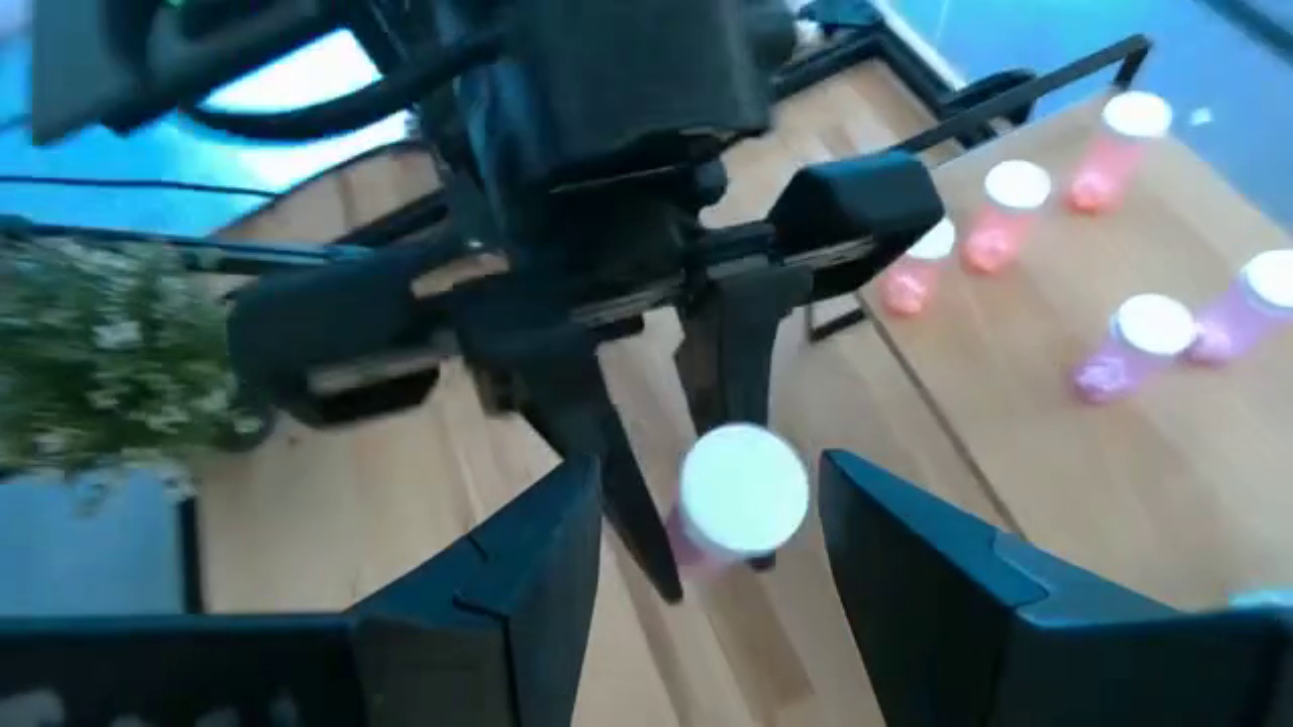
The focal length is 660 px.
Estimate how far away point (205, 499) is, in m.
0.556
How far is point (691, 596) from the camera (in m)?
0.448
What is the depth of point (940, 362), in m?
0.332
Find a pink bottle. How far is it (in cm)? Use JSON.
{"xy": [1138, 112], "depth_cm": 30.2}
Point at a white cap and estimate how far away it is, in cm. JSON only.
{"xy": [742, 497], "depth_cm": 12.9}
